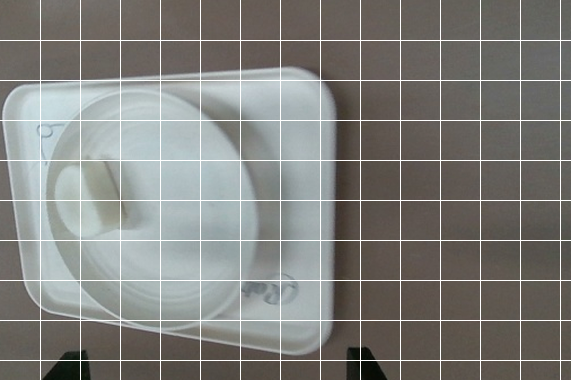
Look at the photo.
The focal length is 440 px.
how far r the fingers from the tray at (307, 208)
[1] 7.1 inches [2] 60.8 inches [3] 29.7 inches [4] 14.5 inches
1

